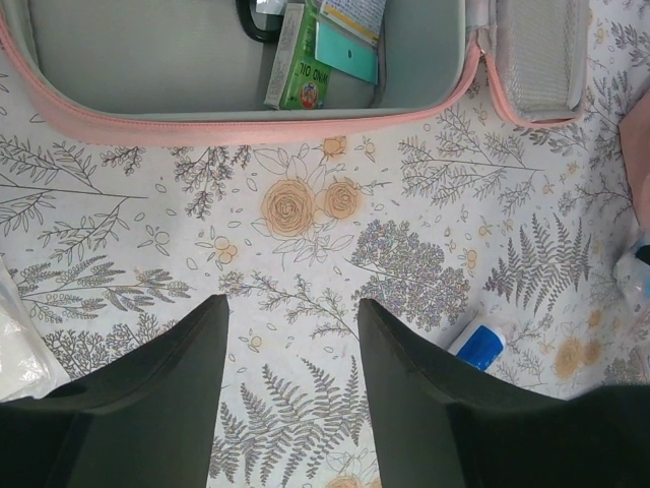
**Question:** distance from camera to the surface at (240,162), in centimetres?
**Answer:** 27.3 centimetres

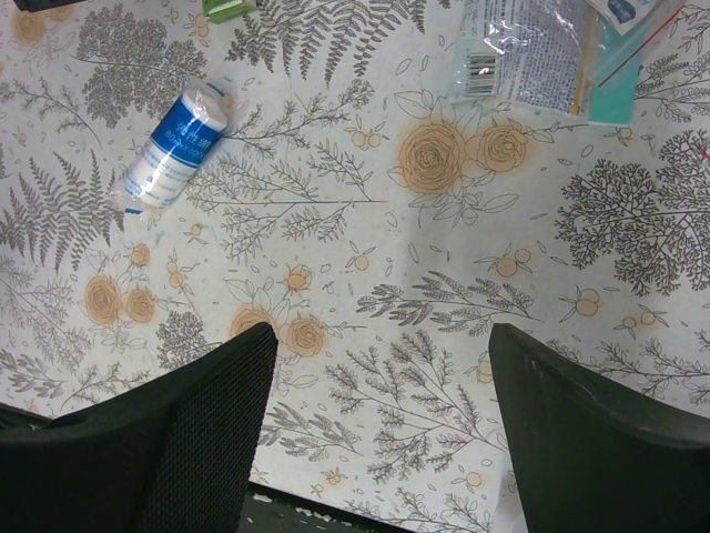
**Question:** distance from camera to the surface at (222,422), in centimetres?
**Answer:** 10.4 centimetres

